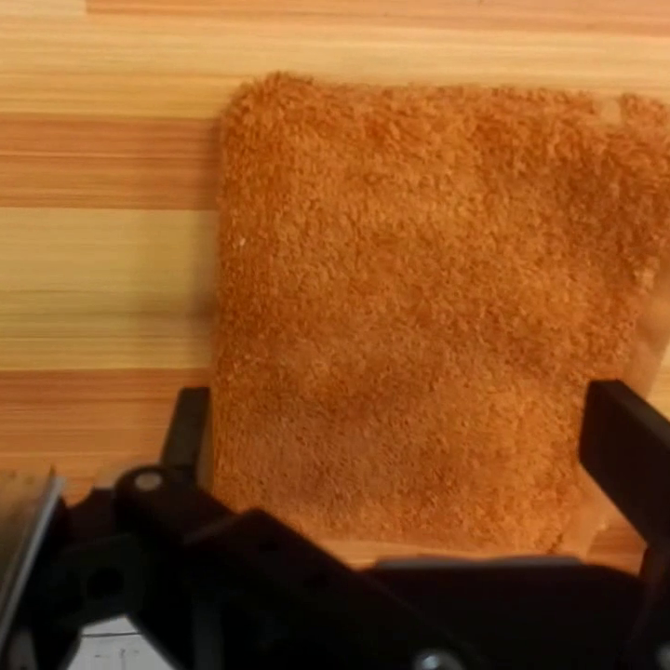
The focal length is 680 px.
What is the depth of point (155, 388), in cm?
25.7
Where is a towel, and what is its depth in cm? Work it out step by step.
Pixel: (447, 278)
Opposite edges: (212, 311), (669, 338)
Size in the image = √((669 − 212)² + (338 − 311)²) = 458 px
Actual size ≈ 15.6 cm
Depth = focal length × actual size / size in the image = 680 × 15.6 / 458 = 23.2 cm
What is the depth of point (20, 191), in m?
0.232
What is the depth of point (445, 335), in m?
0.240
